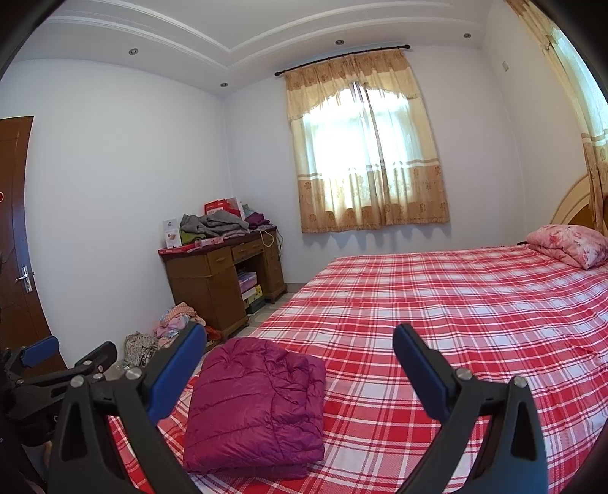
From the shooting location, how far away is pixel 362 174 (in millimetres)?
2024

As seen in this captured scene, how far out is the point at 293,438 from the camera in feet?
0.799

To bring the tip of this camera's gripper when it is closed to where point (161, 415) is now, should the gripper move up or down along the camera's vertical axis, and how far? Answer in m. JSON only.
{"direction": "down", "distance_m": 0.022}

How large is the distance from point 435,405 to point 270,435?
26.3 centimetres

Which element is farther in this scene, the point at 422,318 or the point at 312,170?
the point at 312,170

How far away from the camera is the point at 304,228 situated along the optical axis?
240.3 centimetres

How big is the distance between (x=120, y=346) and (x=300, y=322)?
158.0 cm

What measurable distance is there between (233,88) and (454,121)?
255.2 centimetres

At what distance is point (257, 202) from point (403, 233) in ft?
5.294

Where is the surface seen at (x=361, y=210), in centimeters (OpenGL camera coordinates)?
(61.6, 46.8, -211.9)

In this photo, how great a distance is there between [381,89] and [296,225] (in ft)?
5.601

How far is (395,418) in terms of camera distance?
0.966ft

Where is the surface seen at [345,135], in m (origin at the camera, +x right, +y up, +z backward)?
(0.470, 1.194, -1.990)

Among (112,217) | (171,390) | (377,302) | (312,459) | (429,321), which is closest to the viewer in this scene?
(171,390)

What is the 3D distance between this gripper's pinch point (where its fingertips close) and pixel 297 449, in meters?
0.238

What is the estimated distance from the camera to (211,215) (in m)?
2.065

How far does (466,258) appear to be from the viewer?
1.021m

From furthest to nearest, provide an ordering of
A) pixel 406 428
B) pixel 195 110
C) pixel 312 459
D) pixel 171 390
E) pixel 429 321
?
pixel 195 110, pixel 429 321, pixel 406 428, pixel 312 459, pixel 171 390

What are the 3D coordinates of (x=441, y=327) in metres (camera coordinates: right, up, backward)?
(0.383, -0.179, -0.513)

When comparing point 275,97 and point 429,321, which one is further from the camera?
point 275,97

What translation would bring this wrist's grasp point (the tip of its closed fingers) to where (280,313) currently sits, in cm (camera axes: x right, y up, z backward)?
(-5.7, -15.3, -68.6)

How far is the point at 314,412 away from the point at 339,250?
214.4 cm

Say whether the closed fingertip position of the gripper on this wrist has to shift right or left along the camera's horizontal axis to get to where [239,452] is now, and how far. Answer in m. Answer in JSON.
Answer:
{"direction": "left", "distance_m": 0.072}

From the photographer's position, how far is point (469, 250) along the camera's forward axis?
113.0cm

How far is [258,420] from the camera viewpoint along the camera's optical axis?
26.1 cm

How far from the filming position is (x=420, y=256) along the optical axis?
3.969 ft
